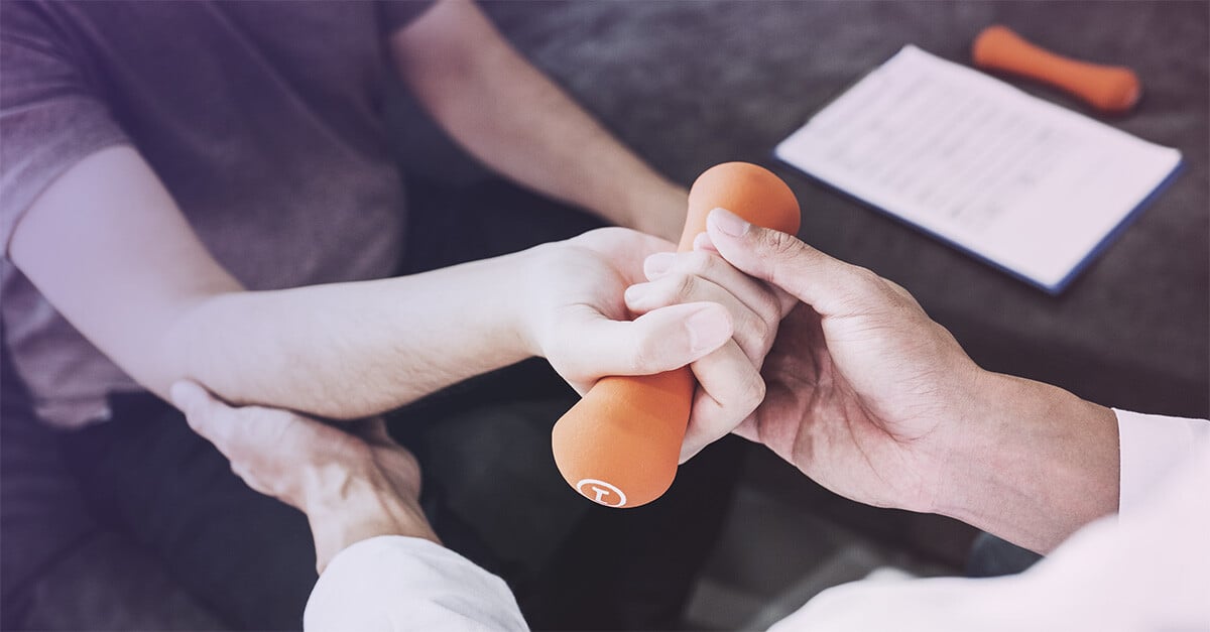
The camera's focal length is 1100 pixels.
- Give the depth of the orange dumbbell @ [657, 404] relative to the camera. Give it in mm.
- About 508mm.
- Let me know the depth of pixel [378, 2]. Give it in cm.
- Estimated at 71.5cm.
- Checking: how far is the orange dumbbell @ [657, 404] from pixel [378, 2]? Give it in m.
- Looks like 0.364m.
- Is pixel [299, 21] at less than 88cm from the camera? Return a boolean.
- true
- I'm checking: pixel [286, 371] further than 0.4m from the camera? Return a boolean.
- true
